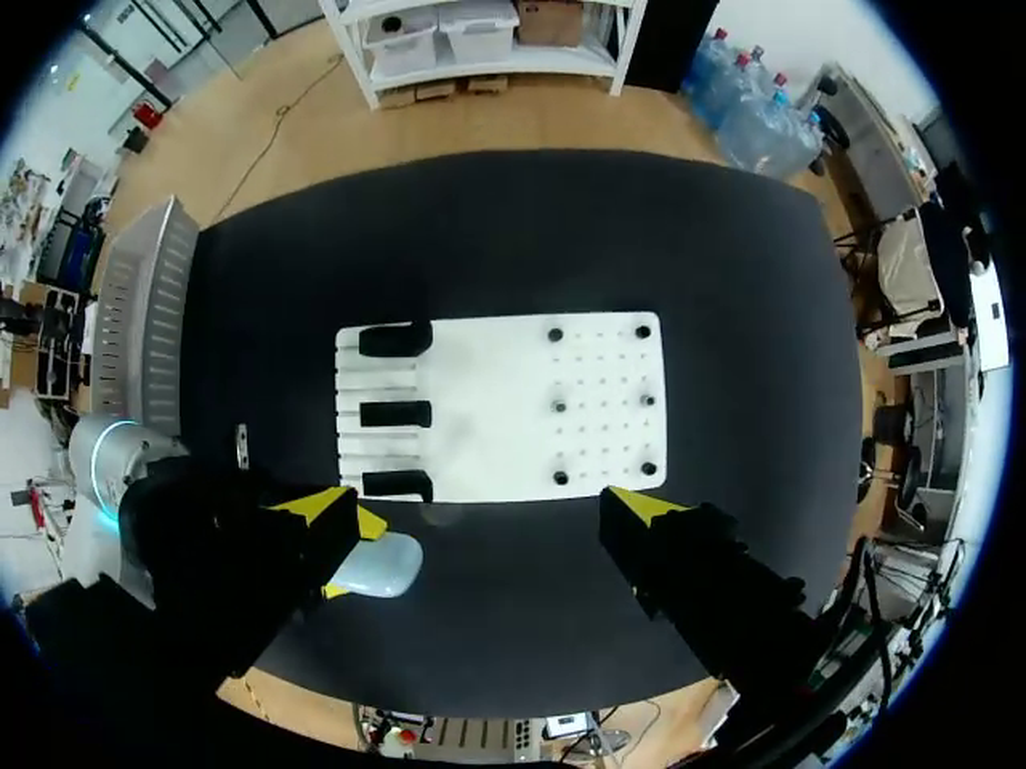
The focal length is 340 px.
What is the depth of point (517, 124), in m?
1.129
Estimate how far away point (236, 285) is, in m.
0.314
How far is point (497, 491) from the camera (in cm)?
27.7
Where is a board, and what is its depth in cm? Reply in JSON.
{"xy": [496, 401], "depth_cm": 28.3}
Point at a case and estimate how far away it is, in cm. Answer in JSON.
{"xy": [382, 564], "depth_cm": 14.0}
